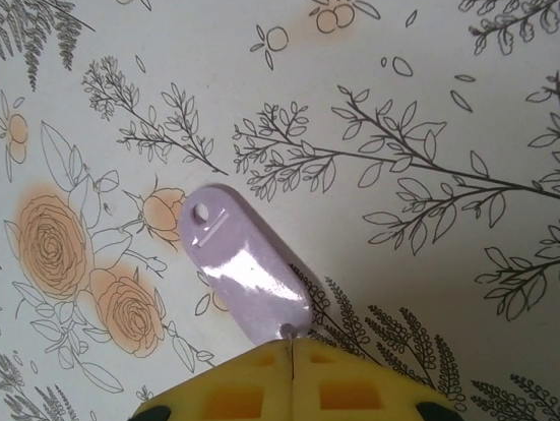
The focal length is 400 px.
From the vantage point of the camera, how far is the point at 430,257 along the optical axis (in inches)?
3.36

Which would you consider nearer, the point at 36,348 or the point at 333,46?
the point at 333,46

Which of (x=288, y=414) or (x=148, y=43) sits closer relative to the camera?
(x=288, y=414)

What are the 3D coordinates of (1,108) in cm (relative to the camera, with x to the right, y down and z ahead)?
(-10.2, -3.7, 14.5)

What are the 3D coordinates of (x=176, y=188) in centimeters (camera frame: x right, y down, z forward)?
(-2.9, -0.6, 11.3)

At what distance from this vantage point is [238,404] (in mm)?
73

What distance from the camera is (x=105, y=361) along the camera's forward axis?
138 millimetres

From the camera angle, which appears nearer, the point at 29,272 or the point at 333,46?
the point at 333,46

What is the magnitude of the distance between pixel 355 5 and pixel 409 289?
2.49 inches

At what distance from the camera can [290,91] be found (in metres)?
0.094

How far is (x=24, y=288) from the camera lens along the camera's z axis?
154mm

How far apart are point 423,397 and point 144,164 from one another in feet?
0.307

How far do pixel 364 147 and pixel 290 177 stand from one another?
0.77 inches

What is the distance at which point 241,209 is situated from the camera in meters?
0.104

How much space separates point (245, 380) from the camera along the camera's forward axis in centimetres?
7.2

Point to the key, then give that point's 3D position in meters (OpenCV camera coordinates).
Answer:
[243, 264], at (-0.010, 0.014, 0.105)

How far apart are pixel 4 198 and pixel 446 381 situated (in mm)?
162

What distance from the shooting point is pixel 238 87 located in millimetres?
100
